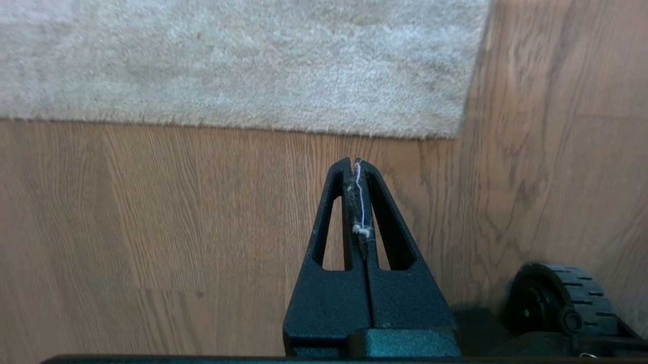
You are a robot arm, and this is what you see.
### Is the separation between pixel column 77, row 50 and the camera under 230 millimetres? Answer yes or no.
No

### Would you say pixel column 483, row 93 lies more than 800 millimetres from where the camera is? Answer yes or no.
No

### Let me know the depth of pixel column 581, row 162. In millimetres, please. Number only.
455

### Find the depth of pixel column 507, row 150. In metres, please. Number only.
0.453

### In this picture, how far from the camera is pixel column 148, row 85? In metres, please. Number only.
0.421

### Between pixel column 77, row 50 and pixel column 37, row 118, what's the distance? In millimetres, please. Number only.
123

